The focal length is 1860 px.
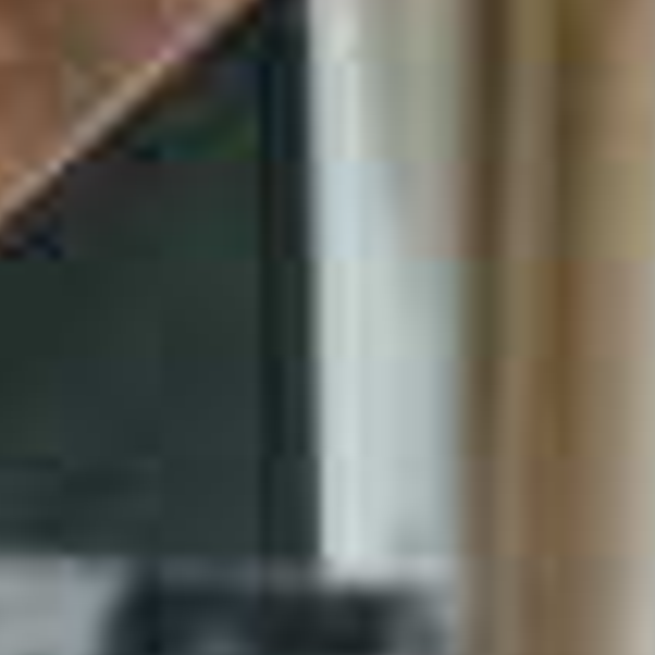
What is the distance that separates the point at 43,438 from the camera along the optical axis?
2.098ft

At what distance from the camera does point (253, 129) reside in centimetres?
61.2

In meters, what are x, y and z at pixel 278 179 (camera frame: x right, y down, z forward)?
(-0.016, -0.048, 0.616)

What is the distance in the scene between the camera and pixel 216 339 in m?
0.631

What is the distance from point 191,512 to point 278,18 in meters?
0.172

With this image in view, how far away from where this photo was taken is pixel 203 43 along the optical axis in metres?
0.604

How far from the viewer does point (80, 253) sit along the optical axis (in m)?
0.620

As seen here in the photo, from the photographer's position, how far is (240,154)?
2.013 feet

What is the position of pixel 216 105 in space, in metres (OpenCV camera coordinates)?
(-0.035, -0.070, 0.609)

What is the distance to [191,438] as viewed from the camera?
642 millimetres

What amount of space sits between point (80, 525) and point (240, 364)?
81mm

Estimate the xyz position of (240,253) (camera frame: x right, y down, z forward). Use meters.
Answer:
(-0.028, -0.024, 0.623)

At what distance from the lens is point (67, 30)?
34.8 cm

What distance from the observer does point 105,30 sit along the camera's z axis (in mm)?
350
